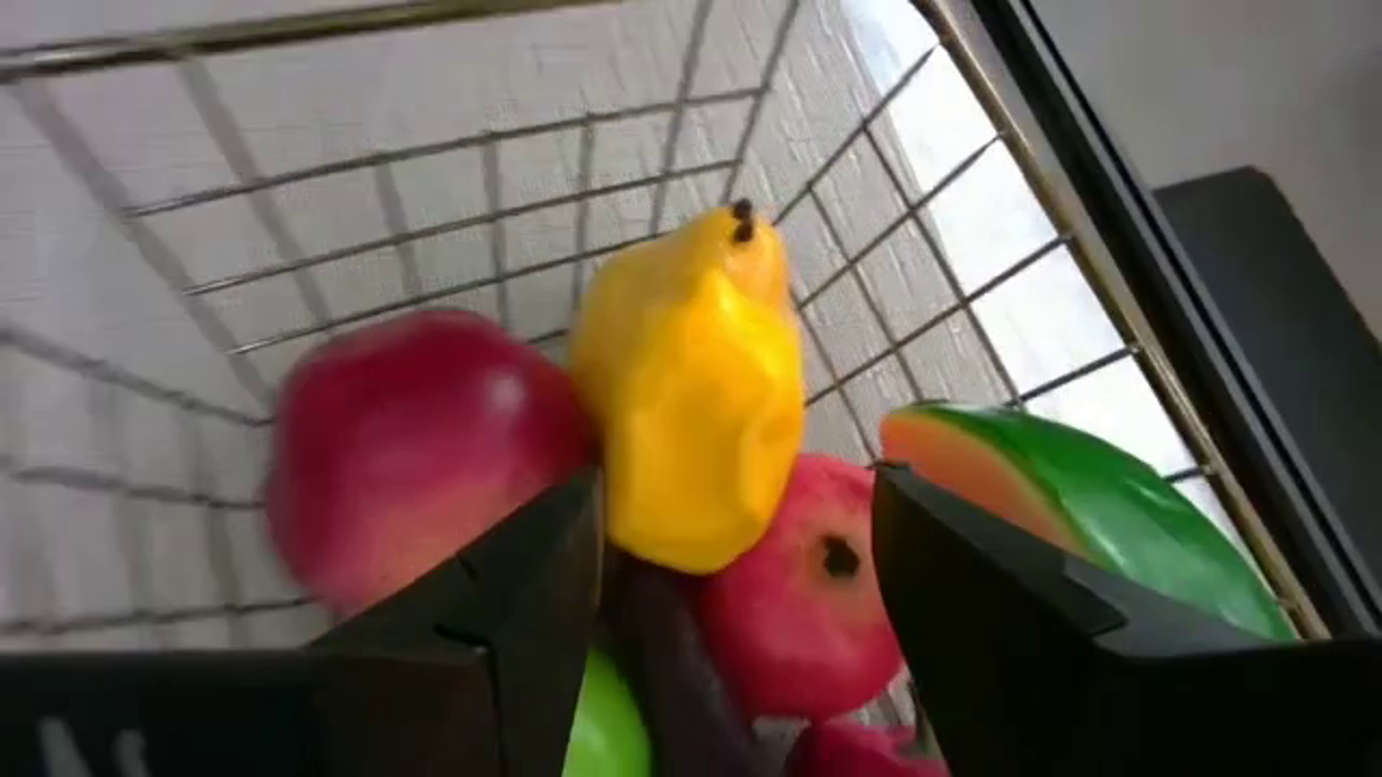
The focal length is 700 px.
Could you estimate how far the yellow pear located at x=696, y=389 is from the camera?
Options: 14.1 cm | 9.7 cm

14.1 cm

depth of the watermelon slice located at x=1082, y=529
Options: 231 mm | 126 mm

126 mm

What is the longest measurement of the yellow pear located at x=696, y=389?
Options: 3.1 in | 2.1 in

3.1 in

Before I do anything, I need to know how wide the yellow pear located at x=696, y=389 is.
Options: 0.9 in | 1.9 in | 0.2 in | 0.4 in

1.9 in

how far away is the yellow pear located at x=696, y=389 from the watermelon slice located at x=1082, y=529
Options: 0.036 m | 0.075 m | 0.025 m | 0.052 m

0.075 m

